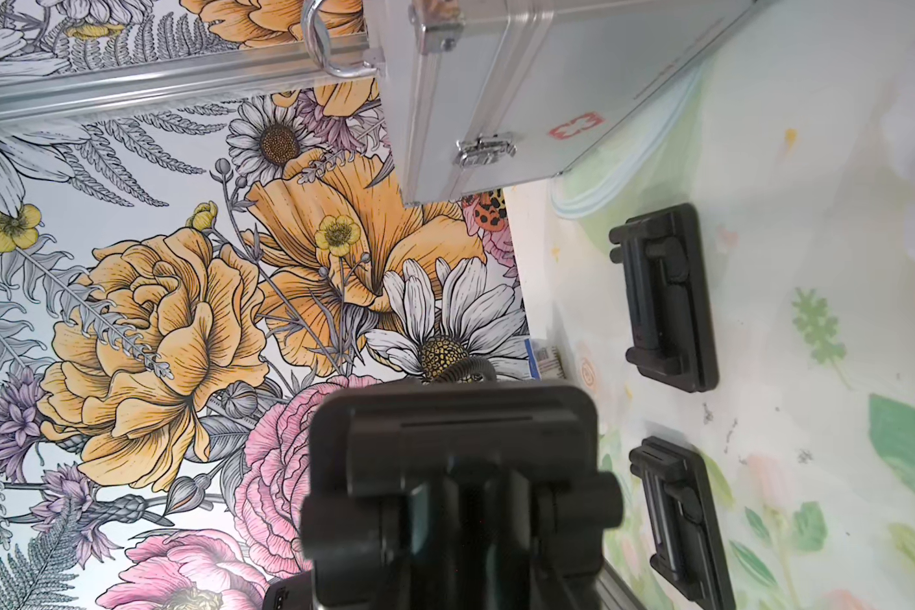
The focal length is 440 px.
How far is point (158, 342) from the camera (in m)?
0.617
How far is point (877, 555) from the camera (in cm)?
20.4
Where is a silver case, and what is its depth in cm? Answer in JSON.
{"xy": [566, 52], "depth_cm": 19.3}
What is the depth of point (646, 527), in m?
0.429
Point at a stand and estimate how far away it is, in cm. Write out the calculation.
Location: (451, 427)
Endpoints: (301, 537), (602, 537)
Apparent size = 602 - 301 = 301 px
Physical size ≈ 6.4 cm
Distance from the camera = focal length × physical size / apparent size = 440 × 6.4 / 301 = 9.4 cm
